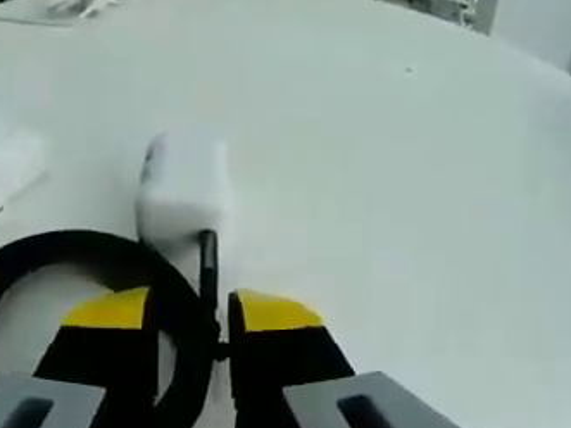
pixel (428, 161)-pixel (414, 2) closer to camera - Pixel (428, 161).
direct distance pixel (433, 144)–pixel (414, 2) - 2704 mm.
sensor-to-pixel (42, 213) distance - 144 mm.
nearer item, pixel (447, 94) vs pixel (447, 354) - Pixel (447, 354).
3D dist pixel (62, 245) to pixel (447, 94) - 383 mm.
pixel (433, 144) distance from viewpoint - 265 mm.
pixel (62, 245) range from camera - 123 mm.
